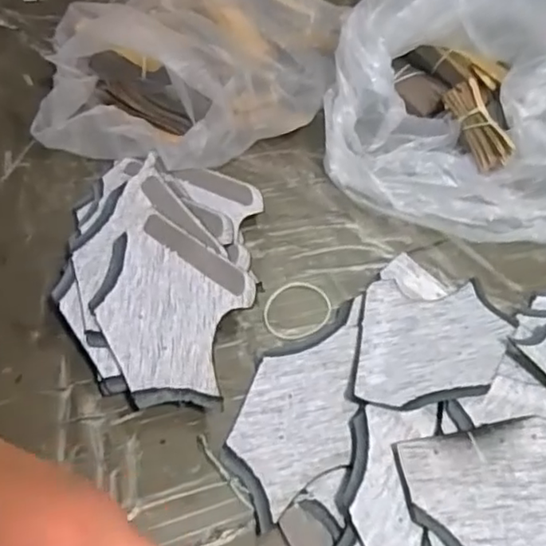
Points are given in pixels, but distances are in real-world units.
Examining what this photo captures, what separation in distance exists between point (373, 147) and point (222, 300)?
20.7 cm

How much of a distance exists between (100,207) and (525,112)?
0.398 meters

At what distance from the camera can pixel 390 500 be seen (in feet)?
1.293

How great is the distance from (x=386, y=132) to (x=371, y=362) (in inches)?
8.71

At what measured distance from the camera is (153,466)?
395mm

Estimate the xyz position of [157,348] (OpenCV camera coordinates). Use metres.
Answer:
(-0.076, 0.046, 0.418)

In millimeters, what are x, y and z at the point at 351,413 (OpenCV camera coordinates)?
(52, 88, 425)

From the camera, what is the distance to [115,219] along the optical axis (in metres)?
0.454

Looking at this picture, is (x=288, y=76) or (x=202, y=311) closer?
(x=202, y=311)

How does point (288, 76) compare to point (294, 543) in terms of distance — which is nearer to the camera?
point (294, 543)

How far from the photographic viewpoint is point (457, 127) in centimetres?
58.2

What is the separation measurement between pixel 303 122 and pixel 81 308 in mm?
250

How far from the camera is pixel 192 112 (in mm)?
525

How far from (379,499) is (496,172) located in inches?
12.74

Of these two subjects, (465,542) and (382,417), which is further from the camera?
(382,417)

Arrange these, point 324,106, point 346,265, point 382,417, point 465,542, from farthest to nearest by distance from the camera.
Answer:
1. point 324,106
2. point 346,265
3. point 382,417
4. point 465,542

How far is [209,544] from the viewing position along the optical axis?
0.377 meters

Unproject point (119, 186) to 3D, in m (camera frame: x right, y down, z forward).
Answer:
(-0.118, -0.069, 0.469)

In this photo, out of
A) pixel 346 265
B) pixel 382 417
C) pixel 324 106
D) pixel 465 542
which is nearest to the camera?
pixel 465 542

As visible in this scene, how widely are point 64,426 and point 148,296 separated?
0.094 m

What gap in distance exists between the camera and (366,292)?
1.575ft

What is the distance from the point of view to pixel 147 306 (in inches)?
16.95

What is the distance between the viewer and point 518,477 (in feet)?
1.289
